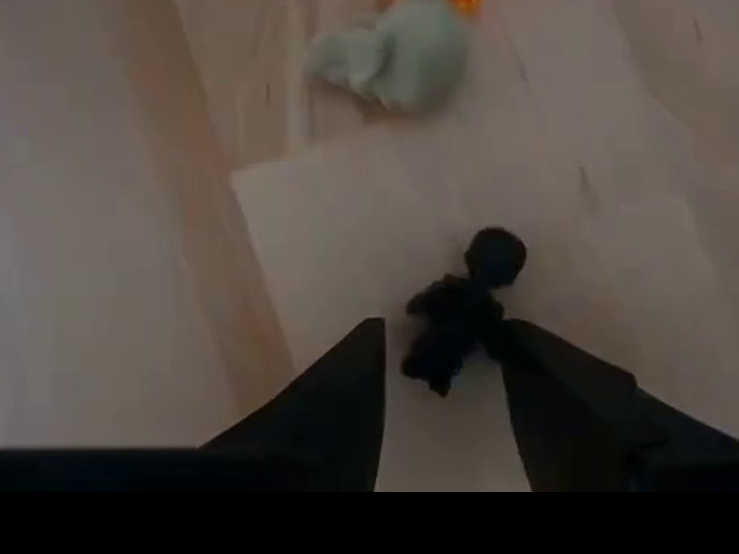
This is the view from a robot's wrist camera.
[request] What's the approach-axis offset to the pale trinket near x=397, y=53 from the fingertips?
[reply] ~0.6 inches
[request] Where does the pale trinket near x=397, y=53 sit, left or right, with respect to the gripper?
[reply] Left
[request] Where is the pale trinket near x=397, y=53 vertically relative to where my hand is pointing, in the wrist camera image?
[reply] 2.2 inches up
